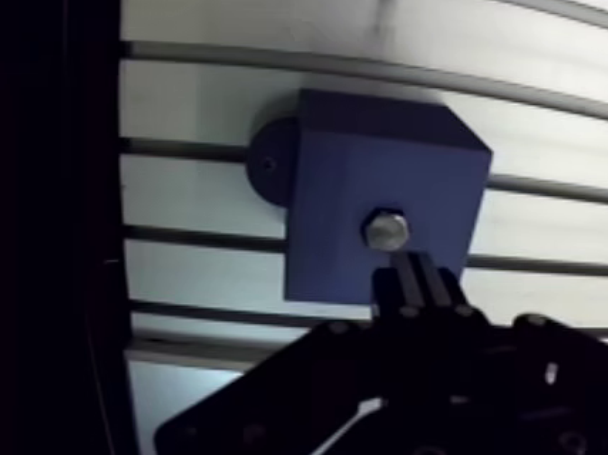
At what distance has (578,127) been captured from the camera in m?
0.27

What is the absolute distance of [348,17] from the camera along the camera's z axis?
0.798ft

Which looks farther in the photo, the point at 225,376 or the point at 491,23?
the point at 225,376

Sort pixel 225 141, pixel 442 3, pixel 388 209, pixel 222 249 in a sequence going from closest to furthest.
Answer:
pixel 388 209
pixel 442 3
pixel 225 141
pixel 222 249

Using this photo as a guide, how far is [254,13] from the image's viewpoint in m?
0.24

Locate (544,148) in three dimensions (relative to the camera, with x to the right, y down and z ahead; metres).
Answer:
(0.130, -0.043, 0.274)

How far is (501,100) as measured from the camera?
263 millimetres

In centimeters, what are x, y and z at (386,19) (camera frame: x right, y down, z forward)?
(3.9, -9.9, 24.3)

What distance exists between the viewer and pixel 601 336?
0.34 metres

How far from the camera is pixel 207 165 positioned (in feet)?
0.91

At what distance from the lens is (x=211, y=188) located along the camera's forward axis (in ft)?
0.93

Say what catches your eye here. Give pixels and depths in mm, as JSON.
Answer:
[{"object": "blue block", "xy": [333, 164], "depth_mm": 202}, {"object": "slotted table", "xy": [595, 84], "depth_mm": 257}]

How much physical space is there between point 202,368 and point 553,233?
225 millimetres

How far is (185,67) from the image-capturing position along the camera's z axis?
25.2 centimetres

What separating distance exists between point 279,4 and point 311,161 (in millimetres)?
89

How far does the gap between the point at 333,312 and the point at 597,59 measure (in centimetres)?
20.8

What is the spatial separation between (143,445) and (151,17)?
28.0 cm

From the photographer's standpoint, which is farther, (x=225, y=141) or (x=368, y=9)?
(x=225, y=141)
